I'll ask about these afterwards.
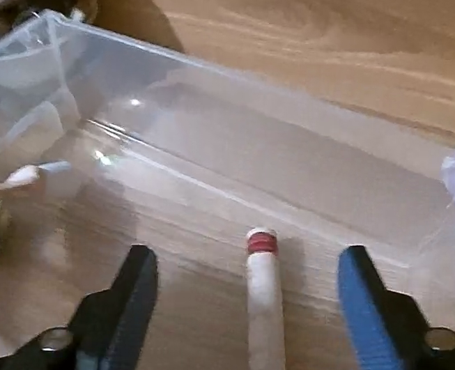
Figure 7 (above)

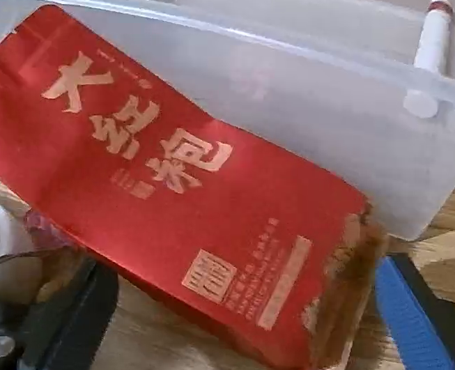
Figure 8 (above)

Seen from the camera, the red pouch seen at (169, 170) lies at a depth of 118 mm.
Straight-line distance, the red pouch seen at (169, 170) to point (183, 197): 9 mm.
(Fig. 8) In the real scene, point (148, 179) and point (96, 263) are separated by 28 mm, point to point.
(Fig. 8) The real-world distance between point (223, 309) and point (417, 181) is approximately 65 mm.
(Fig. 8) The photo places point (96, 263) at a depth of 99 mm.
